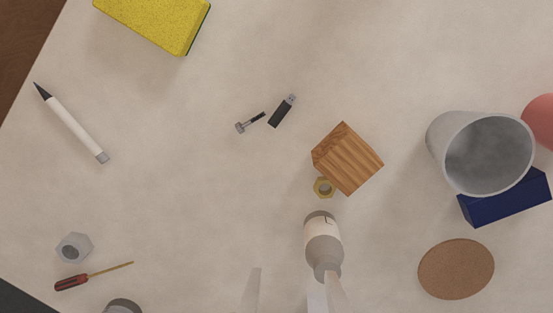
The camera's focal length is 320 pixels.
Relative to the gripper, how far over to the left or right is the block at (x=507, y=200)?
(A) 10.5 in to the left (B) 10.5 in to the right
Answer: B
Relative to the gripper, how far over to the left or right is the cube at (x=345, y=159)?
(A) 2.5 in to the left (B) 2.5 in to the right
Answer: B
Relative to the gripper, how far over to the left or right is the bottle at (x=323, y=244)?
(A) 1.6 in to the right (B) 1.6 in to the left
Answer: A
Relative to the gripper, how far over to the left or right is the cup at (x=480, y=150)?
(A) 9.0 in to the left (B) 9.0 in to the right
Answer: B
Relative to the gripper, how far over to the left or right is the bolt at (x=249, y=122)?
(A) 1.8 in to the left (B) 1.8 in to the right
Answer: A
